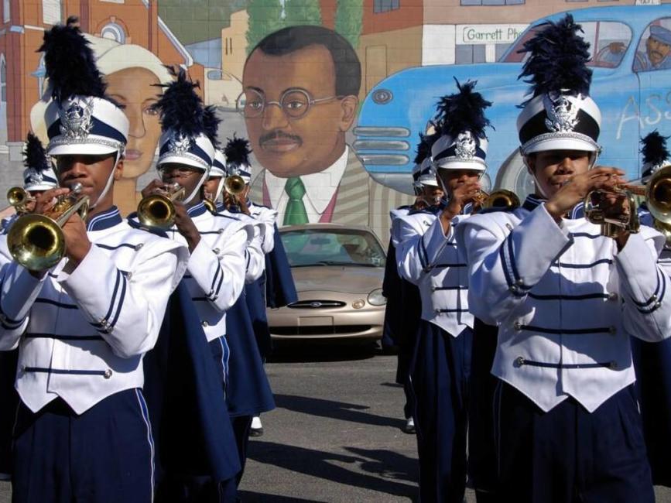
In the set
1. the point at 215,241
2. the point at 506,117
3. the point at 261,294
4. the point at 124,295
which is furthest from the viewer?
the point at 506,117

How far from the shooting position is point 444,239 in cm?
622

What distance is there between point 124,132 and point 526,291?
167cm

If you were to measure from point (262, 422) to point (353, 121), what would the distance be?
12460 mm

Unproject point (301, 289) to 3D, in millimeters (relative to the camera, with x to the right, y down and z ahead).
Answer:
(-398, 439, 12729)

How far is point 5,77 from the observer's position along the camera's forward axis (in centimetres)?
2126

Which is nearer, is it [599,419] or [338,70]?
[599,419]

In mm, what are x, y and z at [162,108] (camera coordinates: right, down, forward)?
(-1028, -846, 6450)

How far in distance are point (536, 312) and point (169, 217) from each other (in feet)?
6.77

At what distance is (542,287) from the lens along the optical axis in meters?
3.85

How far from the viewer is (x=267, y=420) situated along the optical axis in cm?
952

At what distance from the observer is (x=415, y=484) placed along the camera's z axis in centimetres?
719

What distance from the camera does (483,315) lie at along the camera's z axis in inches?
151

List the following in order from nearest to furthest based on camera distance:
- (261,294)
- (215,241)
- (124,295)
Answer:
(124,295) → (215,241) → (261,294)

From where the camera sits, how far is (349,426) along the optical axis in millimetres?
9148

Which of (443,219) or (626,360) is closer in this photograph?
(626,360)

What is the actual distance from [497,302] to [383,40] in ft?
59.2

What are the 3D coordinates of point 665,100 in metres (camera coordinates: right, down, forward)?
(6.46, -2.94, 21.22)

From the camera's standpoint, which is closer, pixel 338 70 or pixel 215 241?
pixel 215 241

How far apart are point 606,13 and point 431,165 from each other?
13.9 metres

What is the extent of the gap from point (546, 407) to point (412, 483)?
3.63 metres

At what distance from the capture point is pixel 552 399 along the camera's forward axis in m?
3.76

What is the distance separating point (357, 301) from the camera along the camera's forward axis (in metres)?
12.6
